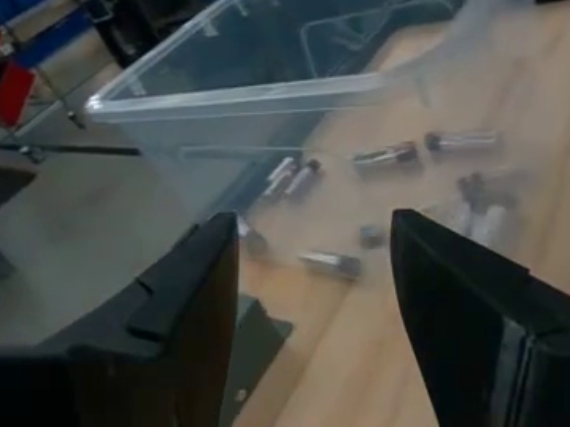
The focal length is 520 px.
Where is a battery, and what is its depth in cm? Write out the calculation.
Pixel: (338, 265)
Endpoints: (298, 257), (360, 270)
Size in the image = sqrt((360 - 298)**2 + (270 - 257)**2) = 63 px
Physical size ~ 4.3 cm
Depth = focal length * physical size / size in the image = 520 * 4.3 / 63 = 35.5 cm
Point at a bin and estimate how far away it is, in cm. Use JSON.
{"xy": [356, 56], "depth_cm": 40.4}
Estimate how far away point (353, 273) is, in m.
0.321
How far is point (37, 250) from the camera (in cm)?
247.9
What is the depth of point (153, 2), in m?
3.441
